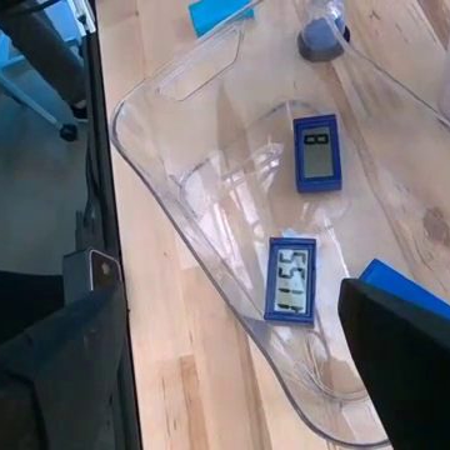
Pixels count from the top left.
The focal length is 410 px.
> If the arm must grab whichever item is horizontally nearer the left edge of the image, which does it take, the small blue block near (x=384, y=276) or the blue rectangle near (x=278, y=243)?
the blue rectangle
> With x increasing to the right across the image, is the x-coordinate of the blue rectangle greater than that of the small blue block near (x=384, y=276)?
no
